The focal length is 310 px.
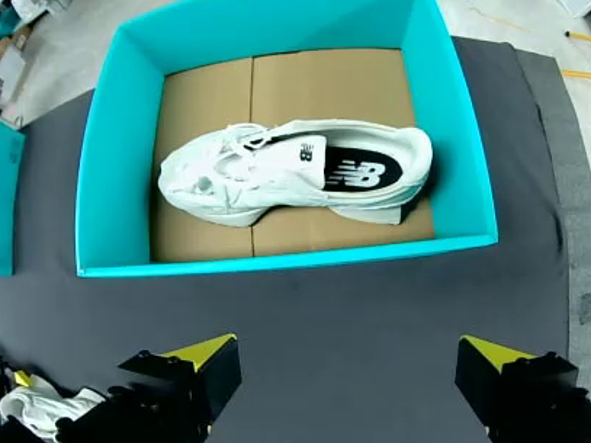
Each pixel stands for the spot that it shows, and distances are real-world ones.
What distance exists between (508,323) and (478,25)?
1.62 meters

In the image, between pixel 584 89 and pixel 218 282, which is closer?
pixel 218 282

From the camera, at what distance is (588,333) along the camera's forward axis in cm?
27.8

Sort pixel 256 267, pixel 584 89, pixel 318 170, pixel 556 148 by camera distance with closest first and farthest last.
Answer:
pixel 256 267 < pixel 318 170 < pixel 556 148 < pixel 584 89

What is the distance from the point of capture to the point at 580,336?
0.920 feet

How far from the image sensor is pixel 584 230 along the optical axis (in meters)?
0.30

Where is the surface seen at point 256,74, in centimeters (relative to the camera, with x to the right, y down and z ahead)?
(-6.0, -20.0, 38.5)

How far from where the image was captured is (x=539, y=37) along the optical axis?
1.12 m

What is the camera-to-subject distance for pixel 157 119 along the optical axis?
15.64 inches

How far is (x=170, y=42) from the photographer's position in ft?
1.09

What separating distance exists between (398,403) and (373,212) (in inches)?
9.26

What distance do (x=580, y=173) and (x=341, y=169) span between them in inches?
15.17

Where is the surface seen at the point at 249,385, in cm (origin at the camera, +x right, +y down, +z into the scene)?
(-6.4, 20.0, 33.6)

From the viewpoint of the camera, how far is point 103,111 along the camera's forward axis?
277 mm

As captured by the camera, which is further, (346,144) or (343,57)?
(343,57)

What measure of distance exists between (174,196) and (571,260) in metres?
0.53

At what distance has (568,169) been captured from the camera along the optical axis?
0.32m

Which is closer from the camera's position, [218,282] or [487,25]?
[218,282]

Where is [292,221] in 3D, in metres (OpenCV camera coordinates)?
(-0.003, 0.000, 0.352)

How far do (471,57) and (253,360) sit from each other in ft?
1.71

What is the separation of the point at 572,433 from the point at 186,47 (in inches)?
18.68

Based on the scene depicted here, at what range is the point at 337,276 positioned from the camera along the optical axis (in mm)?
340

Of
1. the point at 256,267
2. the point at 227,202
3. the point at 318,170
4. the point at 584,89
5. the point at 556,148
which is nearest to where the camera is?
the point at 256,267
